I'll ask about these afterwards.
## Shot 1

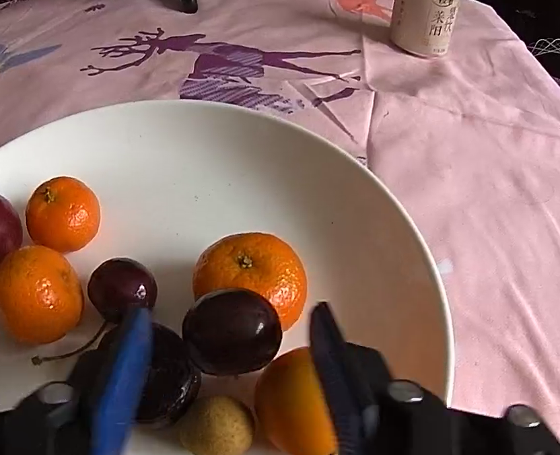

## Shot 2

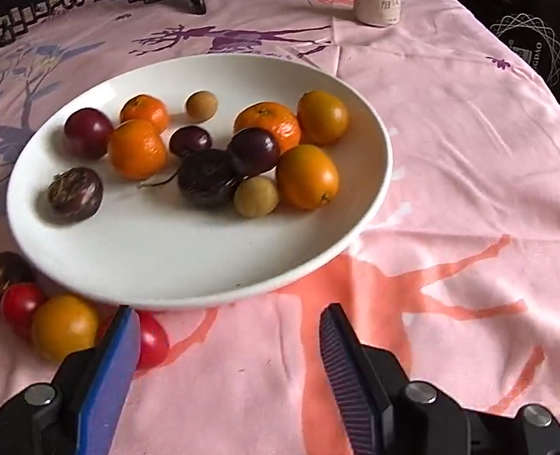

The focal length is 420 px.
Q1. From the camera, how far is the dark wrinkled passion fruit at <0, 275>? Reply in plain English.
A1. About 0.200 m.

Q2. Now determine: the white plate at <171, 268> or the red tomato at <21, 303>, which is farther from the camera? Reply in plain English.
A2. I think the white plate.

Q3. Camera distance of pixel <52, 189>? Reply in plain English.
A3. 0.234 m from the camera.

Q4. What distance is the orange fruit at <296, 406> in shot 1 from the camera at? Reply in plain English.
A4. I'd say 0.124 m.

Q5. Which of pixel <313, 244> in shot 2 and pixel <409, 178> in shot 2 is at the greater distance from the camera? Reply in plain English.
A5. That's pixel <409, 178> in shot 2.

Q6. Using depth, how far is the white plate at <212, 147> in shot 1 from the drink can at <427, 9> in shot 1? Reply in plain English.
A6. Approximately 0.262 m.

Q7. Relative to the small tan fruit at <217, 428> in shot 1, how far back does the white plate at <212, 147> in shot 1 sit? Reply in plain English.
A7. My estimate is 0.099 m.

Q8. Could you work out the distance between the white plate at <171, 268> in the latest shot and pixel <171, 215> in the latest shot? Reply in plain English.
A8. The distance is about 0.042 m.

